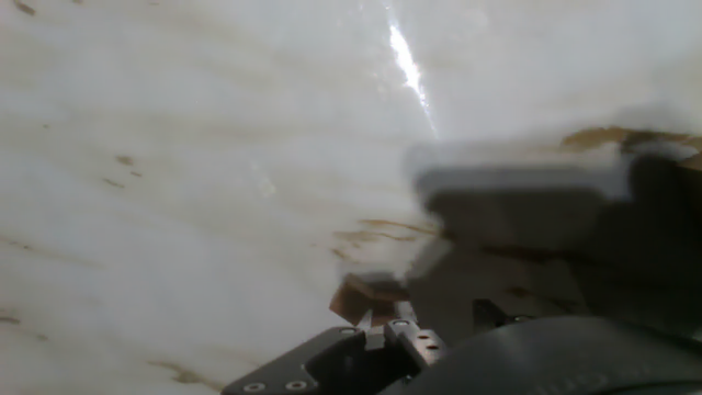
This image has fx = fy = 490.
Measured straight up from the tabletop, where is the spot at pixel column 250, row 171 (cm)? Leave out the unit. 0.0
